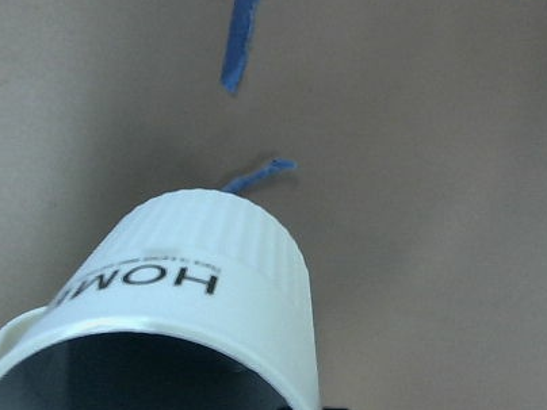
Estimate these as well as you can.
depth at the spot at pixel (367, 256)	0.246m.
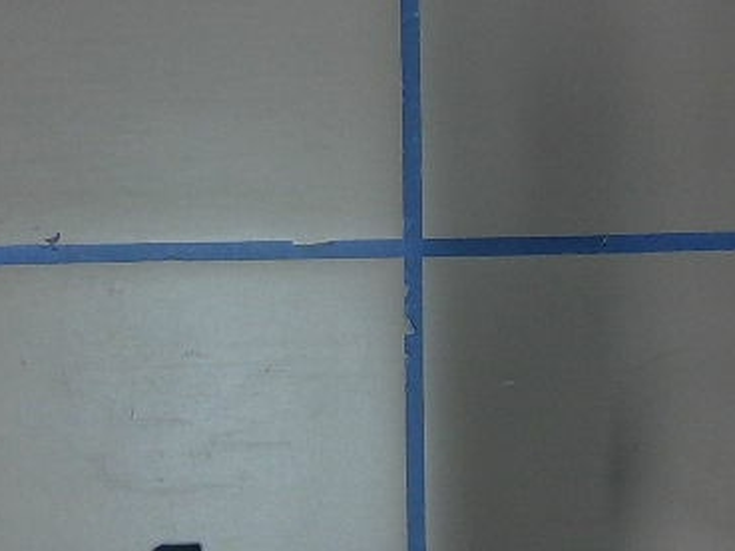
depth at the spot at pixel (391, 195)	0.487m.
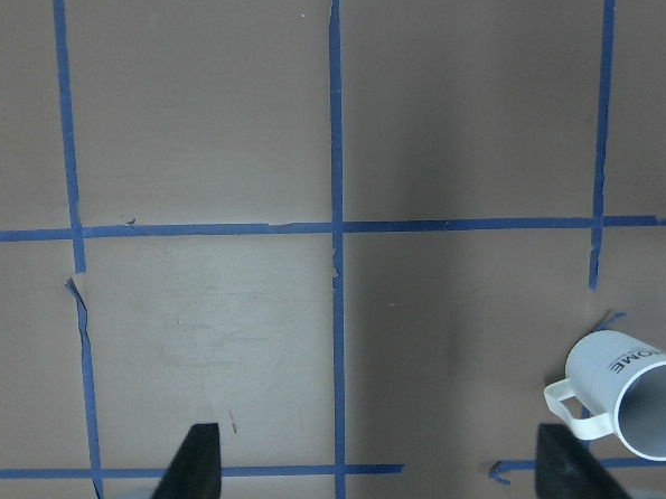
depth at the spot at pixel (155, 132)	0.470m.
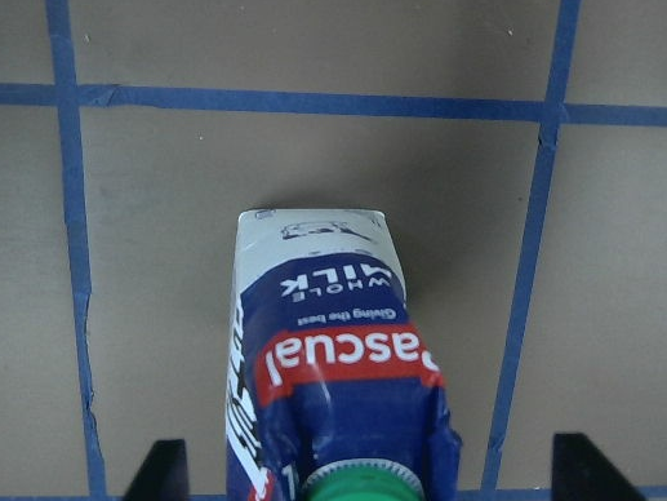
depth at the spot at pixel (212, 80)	0.282m.
